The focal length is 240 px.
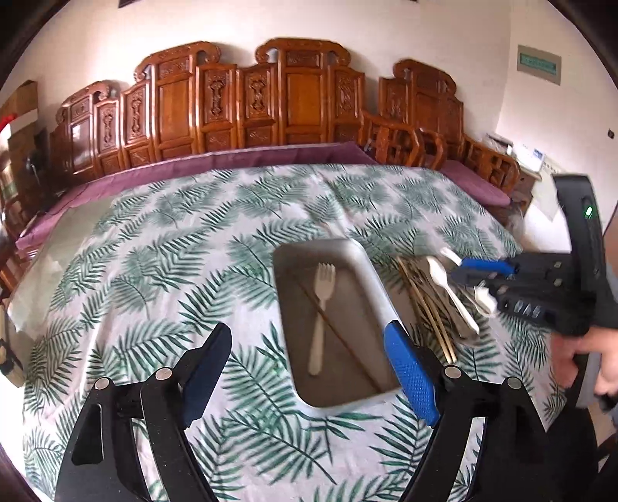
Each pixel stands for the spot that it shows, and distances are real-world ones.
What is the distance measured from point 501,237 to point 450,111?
129.3 cm

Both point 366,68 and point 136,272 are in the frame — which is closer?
point 136,272

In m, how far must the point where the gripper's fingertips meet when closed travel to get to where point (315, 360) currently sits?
0.136

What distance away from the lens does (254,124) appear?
1078 mm

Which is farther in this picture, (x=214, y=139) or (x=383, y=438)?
(x=214, y=139)

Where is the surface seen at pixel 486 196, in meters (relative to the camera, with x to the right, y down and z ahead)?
(0.915, -0.341, 0.936)

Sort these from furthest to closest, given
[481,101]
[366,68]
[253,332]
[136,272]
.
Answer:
[481,101] → [366,68] → [136,272] → [253,332]

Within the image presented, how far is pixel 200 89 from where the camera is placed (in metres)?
0.906

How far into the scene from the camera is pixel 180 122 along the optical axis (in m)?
0.977

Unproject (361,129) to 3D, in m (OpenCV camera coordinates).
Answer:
(0.300, -0.752, 1.170)

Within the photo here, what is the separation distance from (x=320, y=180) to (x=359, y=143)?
0.828m

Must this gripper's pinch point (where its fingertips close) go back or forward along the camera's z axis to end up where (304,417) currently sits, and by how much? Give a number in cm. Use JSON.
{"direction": "forward", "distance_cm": 7.2}

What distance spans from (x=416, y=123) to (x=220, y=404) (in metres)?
1.638

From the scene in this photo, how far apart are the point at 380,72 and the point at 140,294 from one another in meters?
1.579

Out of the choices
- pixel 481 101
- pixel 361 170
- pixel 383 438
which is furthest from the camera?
pixel 481 101

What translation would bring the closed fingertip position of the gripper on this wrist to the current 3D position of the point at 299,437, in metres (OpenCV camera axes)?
(-0.009, 0.135, 0.056)

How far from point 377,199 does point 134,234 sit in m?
0.548

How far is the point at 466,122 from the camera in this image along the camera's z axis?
1287 mm

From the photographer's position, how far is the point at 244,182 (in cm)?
55.6

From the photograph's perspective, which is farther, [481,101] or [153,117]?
[481,101]

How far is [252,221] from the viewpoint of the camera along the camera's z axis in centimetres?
43.6

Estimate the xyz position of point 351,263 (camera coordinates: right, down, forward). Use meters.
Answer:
(0.062, 0.001, 0.341)

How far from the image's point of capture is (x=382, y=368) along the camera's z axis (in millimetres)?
245

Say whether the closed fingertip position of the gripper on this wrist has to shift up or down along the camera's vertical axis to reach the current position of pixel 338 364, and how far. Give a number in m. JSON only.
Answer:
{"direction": "down", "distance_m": 0.078}

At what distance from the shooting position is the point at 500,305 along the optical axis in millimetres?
126

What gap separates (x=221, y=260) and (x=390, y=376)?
292 millimetres

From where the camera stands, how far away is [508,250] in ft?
1.428
